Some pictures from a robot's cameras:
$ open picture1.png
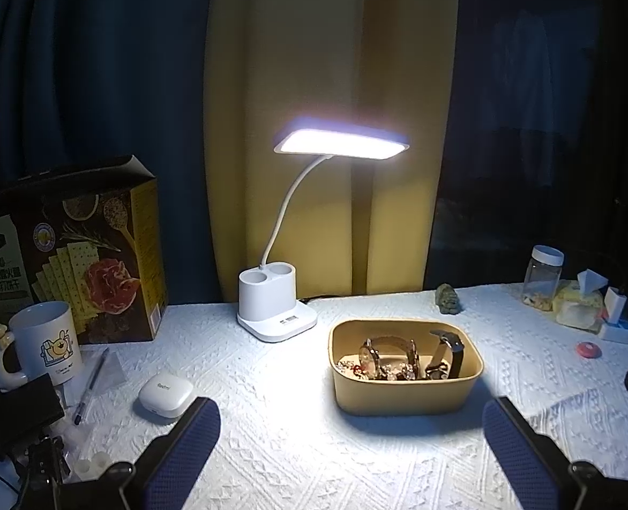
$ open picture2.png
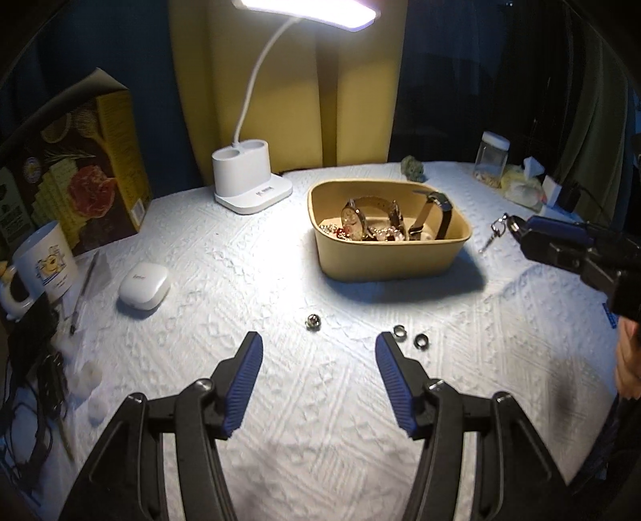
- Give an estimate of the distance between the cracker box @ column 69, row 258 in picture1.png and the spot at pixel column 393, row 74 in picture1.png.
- about 512 millimetres
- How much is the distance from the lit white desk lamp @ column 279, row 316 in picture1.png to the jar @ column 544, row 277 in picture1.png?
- about 484 millimetres
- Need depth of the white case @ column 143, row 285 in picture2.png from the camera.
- about 197 millimetres
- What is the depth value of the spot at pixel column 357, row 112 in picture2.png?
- about 357 millimetres
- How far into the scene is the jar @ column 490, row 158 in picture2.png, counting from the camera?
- about 384 millimetres
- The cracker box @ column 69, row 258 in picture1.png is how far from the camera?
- about 354 millimetres
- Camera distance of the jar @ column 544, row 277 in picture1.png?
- about 505 millimetres
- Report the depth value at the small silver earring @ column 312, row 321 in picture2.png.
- about 201 millimetres
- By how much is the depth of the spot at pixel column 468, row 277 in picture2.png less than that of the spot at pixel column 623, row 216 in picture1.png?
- 492 millimetres
